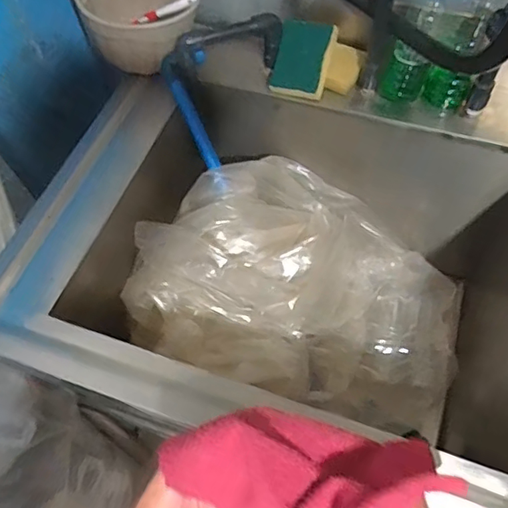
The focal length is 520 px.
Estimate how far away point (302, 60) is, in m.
0.71
